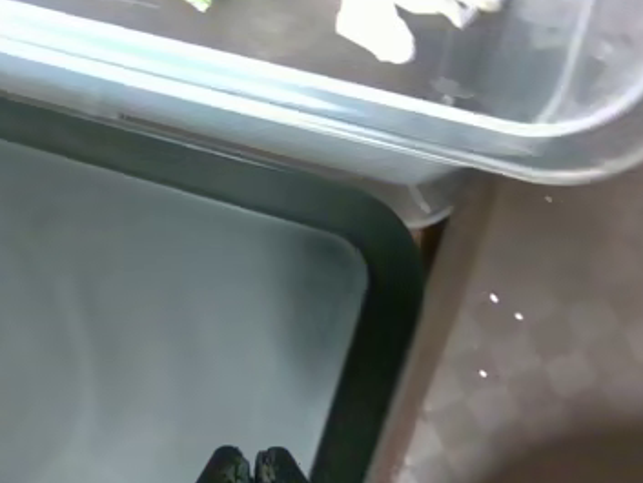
[request] How much is the distance from the spot at pixel [15, 126] to the shallow black rectangular tray at [22, 359]? Give it in centimeters.
[reply] 7.5 cm
[request] depth of the spot at pixel [326, 298]
Give it in centimeters.
[reply] 18.4 cm
[request] Give the 3D distance separating the spot at pixel [326, 298] and the spot at pixel [53, 327]. Give it in centimeters.
[reply] 8.8 cm
